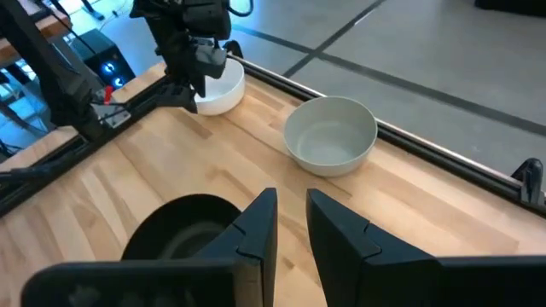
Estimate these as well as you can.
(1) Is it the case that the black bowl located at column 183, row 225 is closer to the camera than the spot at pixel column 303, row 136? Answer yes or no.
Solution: Yes
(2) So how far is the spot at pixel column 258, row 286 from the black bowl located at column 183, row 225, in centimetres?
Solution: Straight line: 35 centimetres.
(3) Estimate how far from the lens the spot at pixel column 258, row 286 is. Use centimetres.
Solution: The camera is 5 centimetres from the spot at pixel column 258, row 286.
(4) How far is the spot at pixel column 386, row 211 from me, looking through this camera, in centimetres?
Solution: I'd say 42 centimetres.
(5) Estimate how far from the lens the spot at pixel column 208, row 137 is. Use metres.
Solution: The camera is 0.60 metres from the spot at pixel column 208, row 137.
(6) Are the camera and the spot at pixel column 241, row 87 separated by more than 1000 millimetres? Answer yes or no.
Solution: No
